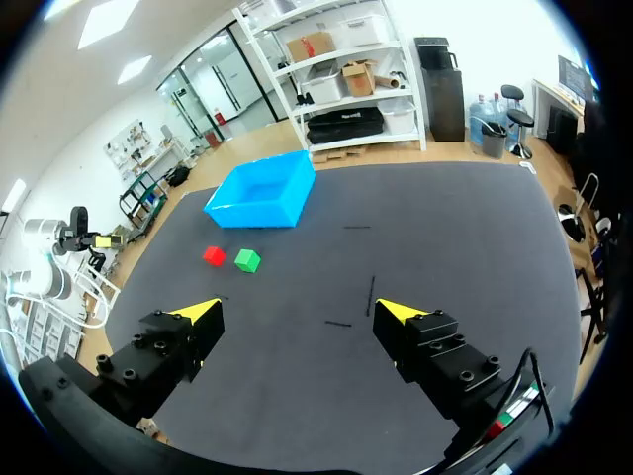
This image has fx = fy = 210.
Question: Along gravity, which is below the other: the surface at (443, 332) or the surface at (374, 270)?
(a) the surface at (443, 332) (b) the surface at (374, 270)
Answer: (b)

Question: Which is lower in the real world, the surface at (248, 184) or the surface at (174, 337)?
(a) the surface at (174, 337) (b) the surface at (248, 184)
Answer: (b)

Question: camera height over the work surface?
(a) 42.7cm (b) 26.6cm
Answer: (b)

